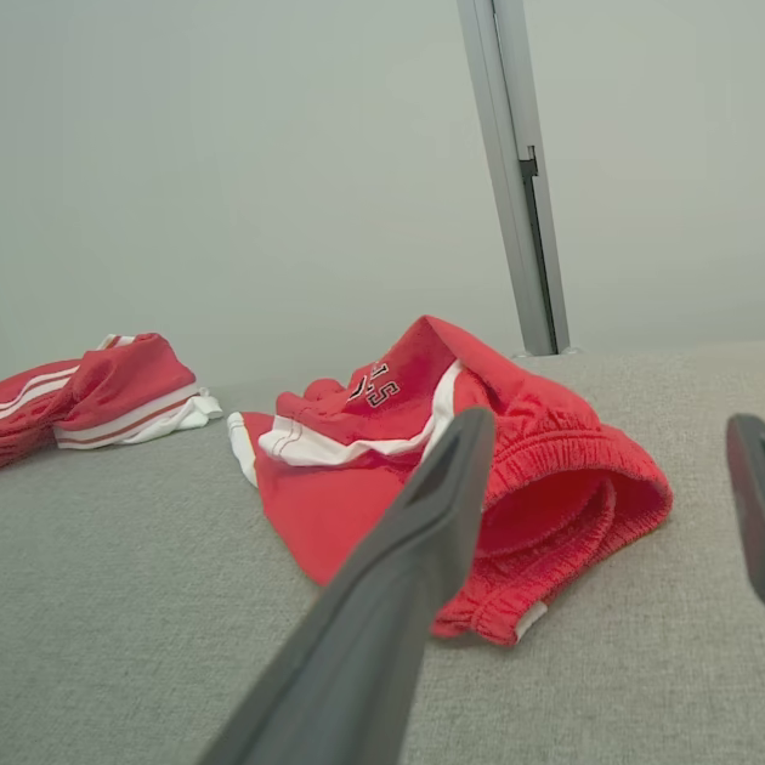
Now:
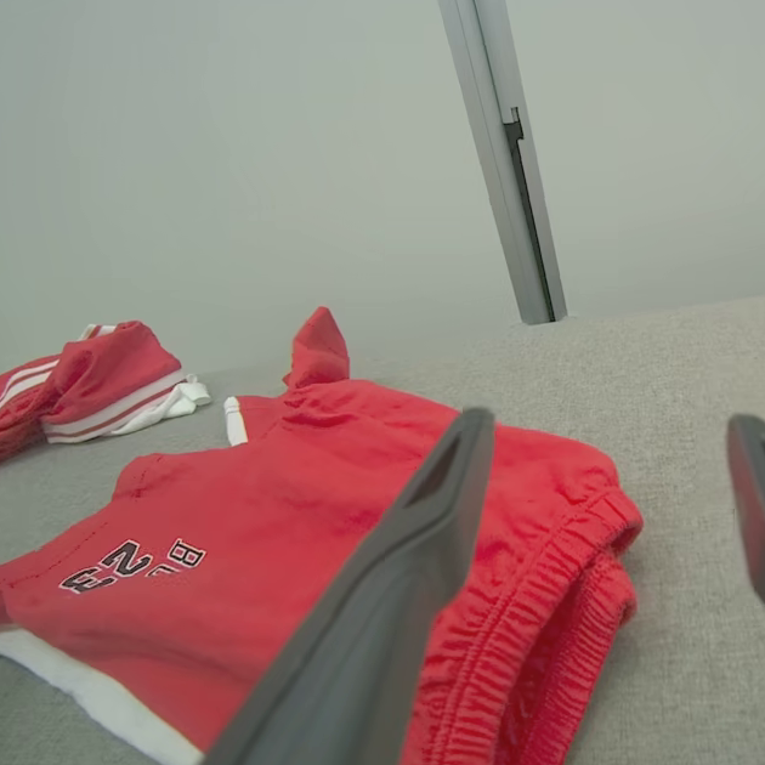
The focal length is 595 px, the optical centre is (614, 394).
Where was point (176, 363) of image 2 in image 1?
[191, 377]
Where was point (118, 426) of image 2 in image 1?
[130, 435]
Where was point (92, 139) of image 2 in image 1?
[118, 151]
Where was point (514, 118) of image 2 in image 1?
[529, 155]
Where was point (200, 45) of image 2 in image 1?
[232, 70]
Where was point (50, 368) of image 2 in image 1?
[68, 375]
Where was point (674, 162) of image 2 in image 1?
[682, 206]
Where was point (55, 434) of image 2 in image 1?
[66, 439]
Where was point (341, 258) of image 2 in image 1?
[353, 279]
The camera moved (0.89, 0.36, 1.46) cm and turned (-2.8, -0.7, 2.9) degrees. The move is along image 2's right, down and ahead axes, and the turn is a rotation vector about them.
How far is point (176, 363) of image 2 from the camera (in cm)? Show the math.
Match in image 1: (191, 377)
Lens distortion: too large to triangulate
Depth by eye ≈ 44.0 cm
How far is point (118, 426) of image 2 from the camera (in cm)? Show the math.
Match in image 1: (130, 435)
Lens distortion: too large to triangulate
Depth by eye ≈ 41.6 cm
